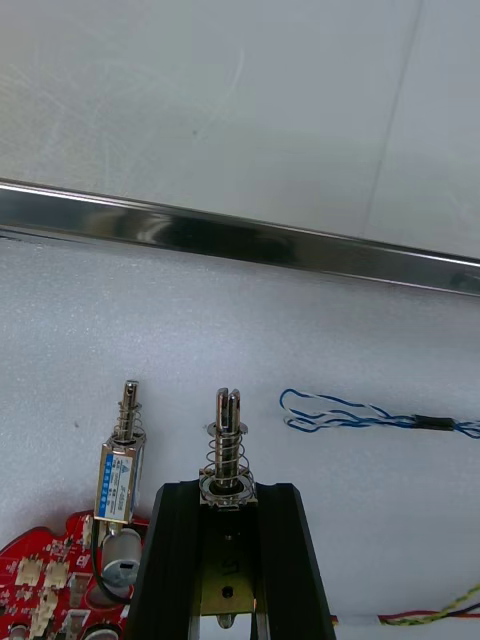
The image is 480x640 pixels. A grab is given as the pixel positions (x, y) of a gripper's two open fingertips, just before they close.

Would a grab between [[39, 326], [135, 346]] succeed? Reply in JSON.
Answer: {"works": false, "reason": "misses"}

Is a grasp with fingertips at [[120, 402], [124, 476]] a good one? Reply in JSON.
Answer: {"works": false, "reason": "finger_hits_object"}

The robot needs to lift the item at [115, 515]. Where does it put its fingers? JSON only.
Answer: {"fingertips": [[74, 438], [170, 446]]}

